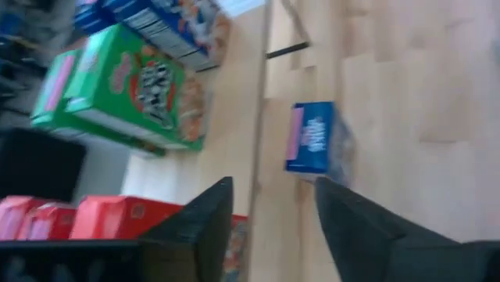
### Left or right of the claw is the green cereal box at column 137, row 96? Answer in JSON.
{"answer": "left"}

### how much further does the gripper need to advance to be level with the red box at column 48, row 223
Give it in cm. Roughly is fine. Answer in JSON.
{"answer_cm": 3}

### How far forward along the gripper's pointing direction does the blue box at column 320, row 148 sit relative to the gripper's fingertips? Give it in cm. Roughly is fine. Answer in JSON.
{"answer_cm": 12}

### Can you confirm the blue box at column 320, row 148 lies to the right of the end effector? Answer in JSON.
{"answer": true}

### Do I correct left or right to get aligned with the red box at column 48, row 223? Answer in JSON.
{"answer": "left"}

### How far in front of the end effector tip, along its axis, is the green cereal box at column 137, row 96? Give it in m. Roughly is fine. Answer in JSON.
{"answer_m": 0.12}

